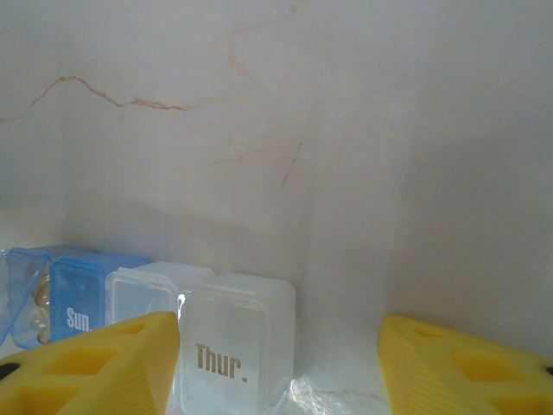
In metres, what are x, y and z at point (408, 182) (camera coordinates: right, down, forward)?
(0.035, -0.006, 0.088)

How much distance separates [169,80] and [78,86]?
49 mm

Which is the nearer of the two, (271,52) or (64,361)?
(64,361)

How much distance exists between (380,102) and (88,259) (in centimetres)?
10.4

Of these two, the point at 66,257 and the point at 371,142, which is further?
the point at 66,257

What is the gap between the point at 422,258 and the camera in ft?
0.29

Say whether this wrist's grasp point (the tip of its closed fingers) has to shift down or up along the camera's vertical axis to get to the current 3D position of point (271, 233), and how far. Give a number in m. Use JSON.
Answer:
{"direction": "up", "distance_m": 0.025}

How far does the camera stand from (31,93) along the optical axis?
153 millimetres

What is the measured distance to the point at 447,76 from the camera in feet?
0.27

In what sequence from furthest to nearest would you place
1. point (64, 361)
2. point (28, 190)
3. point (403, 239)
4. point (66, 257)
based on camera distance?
point (28, 190) → point (66, 257) → point (403, 239) → point (64, 361)

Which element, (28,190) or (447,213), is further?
(28,190)

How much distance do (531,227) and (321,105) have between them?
0.06m

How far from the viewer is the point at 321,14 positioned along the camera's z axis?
3.72 inches

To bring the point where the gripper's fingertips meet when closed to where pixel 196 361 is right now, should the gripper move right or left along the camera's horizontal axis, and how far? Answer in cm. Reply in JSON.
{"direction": "left", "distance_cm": 2.3}

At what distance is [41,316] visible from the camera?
4.93 inches

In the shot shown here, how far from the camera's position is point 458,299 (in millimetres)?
85

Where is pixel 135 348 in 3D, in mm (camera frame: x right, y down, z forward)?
(-29, 29, 70)

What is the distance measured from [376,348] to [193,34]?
11.4 centimetres

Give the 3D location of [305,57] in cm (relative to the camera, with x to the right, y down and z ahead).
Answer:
(0.9, -4.3, 9.7)

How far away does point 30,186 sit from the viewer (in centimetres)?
15.8

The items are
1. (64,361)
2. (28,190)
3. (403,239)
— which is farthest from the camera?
(28,190)

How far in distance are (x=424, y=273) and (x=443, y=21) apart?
63 mm

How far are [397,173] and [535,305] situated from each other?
0.04 meters

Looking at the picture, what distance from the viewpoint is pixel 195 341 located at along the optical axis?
0.09m

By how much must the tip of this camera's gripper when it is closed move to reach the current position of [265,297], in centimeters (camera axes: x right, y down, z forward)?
(-0.4, -1.0, -0.6)

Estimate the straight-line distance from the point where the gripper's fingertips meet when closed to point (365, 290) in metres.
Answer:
0.03

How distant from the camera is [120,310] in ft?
0.34
